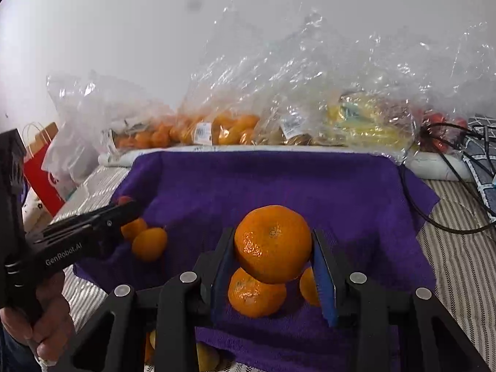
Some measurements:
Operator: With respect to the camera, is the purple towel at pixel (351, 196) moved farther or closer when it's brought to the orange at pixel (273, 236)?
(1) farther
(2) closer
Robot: 2
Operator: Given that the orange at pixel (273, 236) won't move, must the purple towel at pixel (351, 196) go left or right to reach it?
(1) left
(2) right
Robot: 1
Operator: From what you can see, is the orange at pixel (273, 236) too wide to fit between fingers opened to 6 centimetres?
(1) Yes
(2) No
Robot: 2
